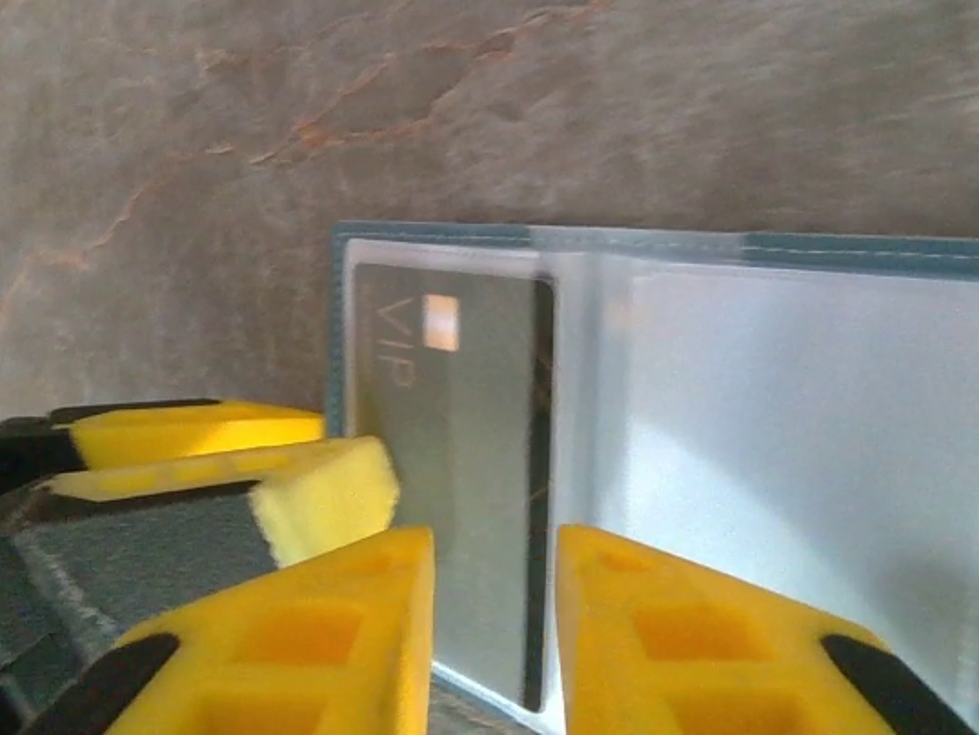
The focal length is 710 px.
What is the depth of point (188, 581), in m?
0.117
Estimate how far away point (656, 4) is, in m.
0.125
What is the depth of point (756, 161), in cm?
11.5
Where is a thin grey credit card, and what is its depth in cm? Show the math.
Position in the image: (454, 344)
Opposite edges: (441, 662), (453, 271)
Span in pixels = sqrt((453 - 441)**2 + (662 - 271)**2) = 391 px
Real span ~ 8.6 cm
Distance from the camera = focal length * real span / span in pixels = 710 * 8.6 / 391 = 15.6 cm
